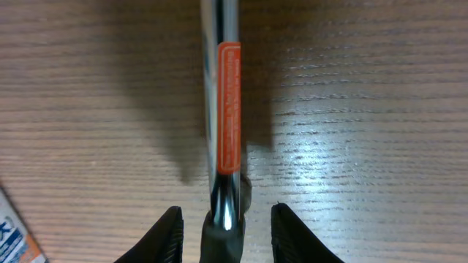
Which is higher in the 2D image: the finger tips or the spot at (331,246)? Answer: The finger tips.
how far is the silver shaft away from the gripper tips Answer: Around 74 millimetres.
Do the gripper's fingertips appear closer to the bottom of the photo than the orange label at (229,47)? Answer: Yes.
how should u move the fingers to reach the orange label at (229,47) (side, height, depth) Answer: Left by 0 millimetres, up by 65 millimetres, back by 11 millimetres.
